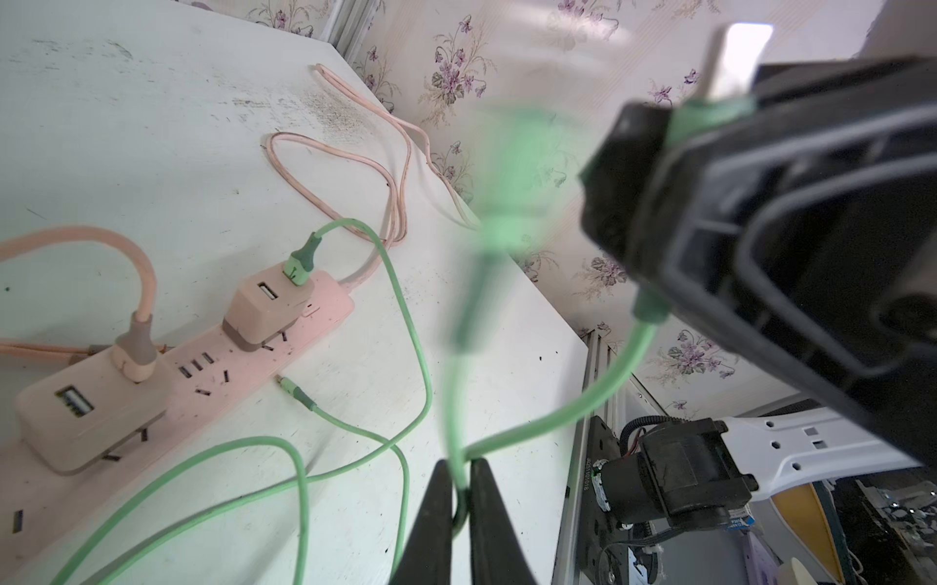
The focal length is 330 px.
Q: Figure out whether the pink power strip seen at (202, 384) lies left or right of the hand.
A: Left.
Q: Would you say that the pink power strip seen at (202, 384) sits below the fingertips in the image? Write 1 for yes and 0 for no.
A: 0.
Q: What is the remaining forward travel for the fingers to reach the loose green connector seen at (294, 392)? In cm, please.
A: Approximately 11.9 cm.
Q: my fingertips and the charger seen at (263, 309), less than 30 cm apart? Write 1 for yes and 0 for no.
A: 1
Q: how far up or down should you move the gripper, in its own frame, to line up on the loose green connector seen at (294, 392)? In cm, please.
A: 8.3 cm down.
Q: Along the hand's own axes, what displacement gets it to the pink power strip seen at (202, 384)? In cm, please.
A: 14.8 cm left / 4.2 cm down / 8.1 cm forward.
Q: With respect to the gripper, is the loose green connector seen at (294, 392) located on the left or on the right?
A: Left.
